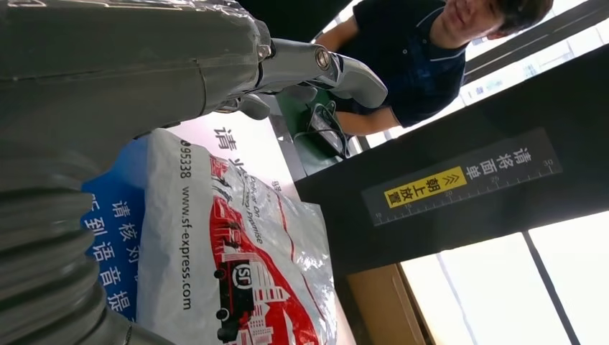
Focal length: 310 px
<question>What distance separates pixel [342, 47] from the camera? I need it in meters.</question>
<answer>1.142 meters</answer>
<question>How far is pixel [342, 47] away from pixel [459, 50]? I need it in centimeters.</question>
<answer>40.0 centimeters</answer>
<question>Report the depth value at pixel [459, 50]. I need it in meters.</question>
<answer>0.974 meters</answer>
